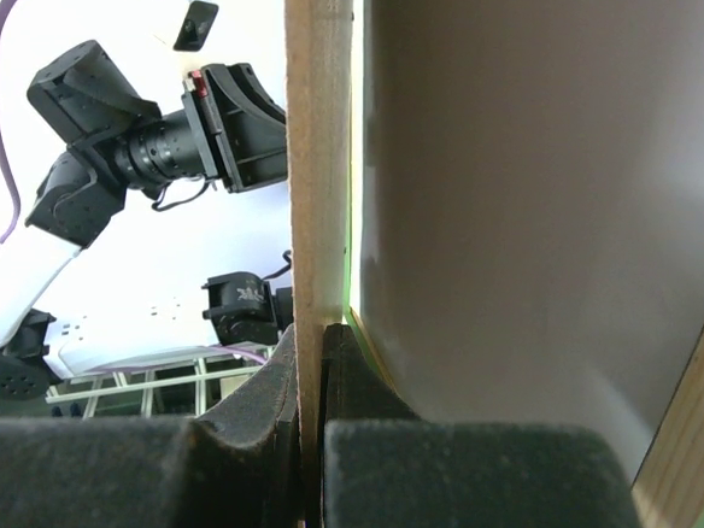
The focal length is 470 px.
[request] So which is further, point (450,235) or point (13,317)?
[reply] point (13,317)
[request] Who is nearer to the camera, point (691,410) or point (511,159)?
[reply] point (691,410)
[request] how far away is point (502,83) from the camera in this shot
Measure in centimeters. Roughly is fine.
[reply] 18
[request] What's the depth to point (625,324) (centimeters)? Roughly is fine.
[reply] 14
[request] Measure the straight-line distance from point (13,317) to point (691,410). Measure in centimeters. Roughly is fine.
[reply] 57
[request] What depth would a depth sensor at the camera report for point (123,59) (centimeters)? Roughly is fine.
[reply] 68
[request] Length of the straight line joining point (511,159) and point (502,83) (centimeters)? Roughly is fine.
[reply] 3
